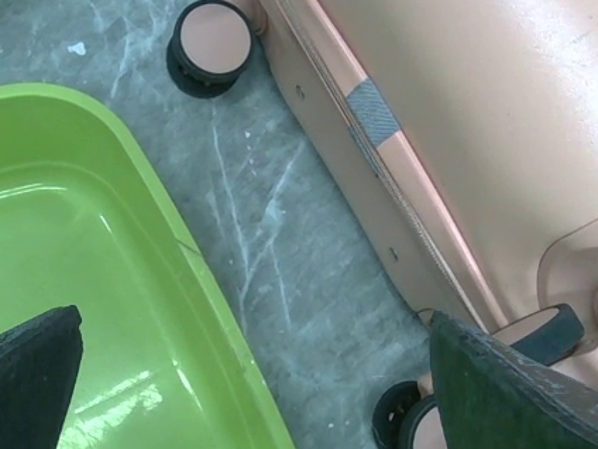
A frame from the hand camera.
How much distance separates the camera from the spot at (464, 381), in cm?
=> The spot at (464, 381) sits about 12.2 cm away.
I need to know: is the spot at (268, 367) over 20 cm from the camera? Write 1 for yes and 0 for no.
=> 1
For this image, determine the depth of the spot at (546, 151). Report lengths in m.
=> It's 0.245 m away.
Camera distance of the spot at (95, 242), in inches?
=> About 15.5 in from the camera.
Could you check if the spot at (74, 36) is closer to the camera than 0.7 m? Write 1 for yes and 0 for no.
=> 1
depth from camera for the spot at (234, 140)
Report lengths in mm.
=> Estimated at 439 mm.
